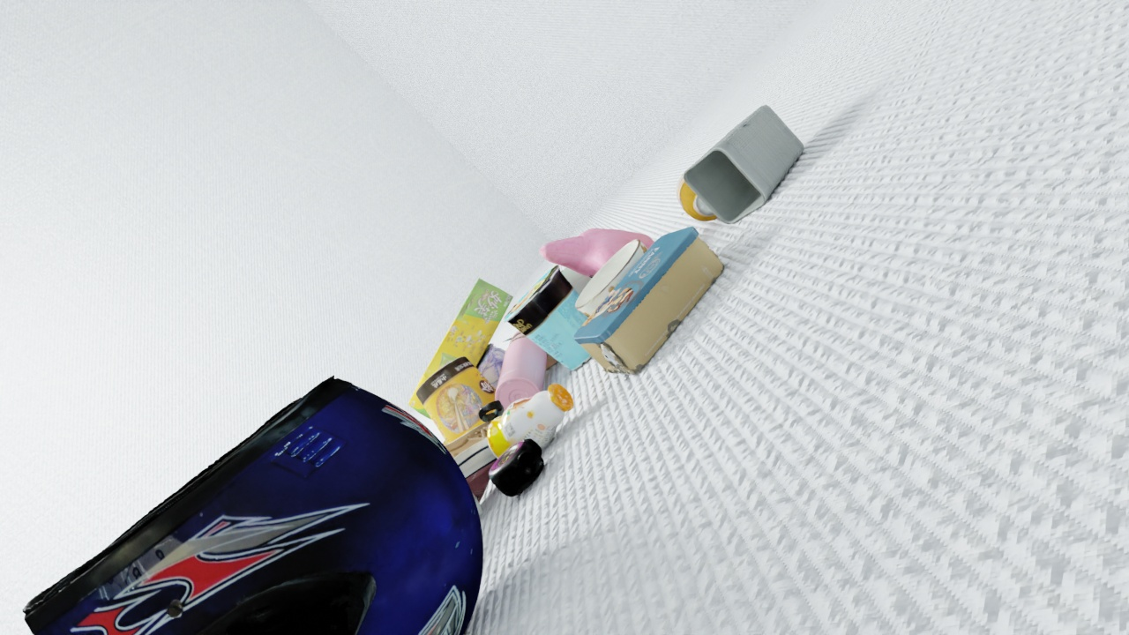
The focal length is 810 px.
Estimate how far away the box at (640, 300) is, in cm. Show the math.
Opposite edges: (703, 240), (598, 363)
Real size: about 17.7 cm
Apparent size = sqrt((703 - 598)^2 + (363 - 240)^2) = 162 px
Distance = focal length * real size / apparent size = 810 * 17.7 / 162 = 88.5 cm
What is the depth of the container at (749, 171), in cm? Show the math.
Opposite edges: (692, 216), (789, 128)
Real size: about 16.4 cm
Apparent size = sqrt((789 - 692)^2 + (216 - 128)^2) = 131 px
Distance = focal length * real size / apparent size = 810 * 16.4 / 131 = 101.4 cm
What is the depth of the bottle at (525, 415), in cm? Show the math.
Opposite edges: (488, 445), (573, 403)
Real size: about 10.7 cm
Apparent size = sqrt((573 - 488)^2 + (445 - 403)^2) = 95 px
Distance = focal length * real size / apparent size = 810 * 10.7 / 95 = 91.2 cm
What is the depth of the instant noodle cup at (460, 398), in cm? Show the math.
Opposite edges: (430, 418), (485, 378)
Real size: about 10.2 cm
Apparent size = sqrt((485 - 430)^2 + (418 - 378)^2) = 68 px
Distance = focal length * real size / apparent size = 810 * 10.2 / 68 = 121.5 cm
